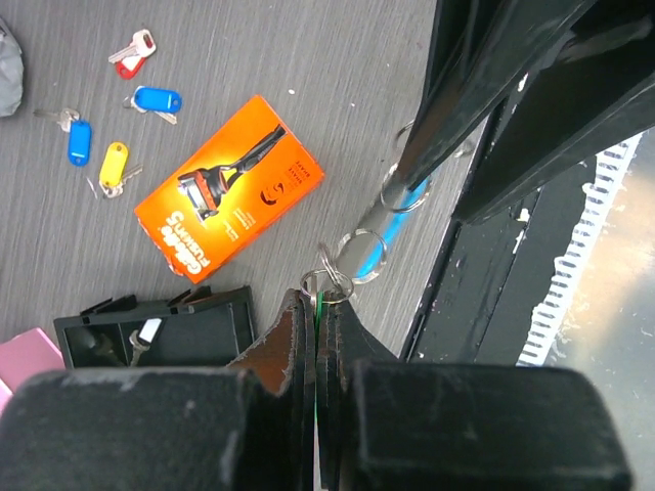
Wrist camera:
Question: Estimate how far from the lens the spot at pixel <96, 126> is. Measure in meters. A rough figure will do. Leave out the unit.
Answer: 0.42

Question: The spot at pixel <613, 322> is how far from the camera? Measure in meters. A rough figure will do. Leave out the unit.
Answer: 0.40

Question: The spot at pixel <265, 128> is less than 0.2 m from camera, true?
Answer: No

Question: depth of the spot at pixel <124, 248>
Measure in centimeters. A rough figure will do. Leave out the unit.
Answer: 44

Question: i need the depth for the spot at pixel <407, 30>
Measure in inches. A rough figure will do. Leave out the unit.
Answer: 15

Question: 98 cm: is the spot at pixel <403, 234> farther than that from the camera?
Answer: No

